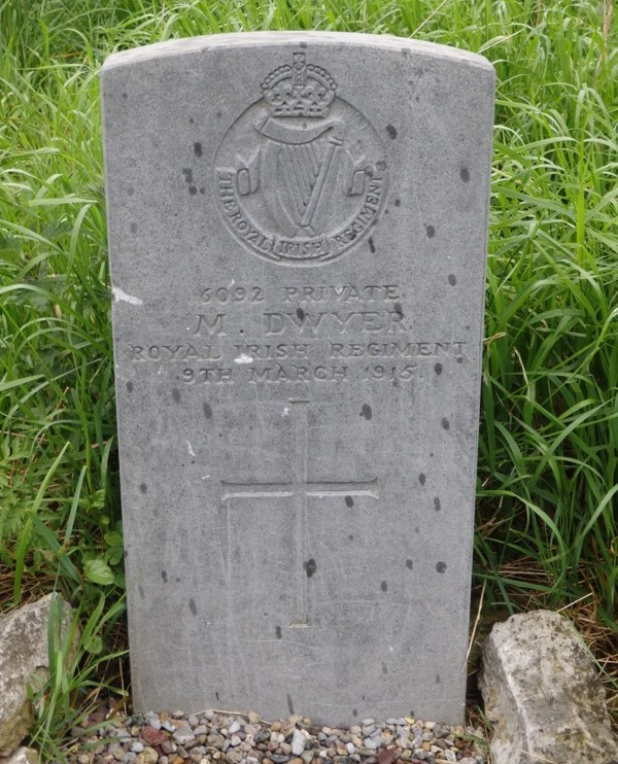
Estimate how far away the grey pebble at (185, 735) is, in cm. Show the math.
Endpoints: (173, 738), (192, 729)
True span: about 5.1 cm
Apparent span = sqrt((192 - 173)^2 + (738 - 729)^2) = 21 px
Focal length: about 1020 px
Depth = focal length * true span / apparent span = 1020 * 5.1 / 21 = 247.7 cm
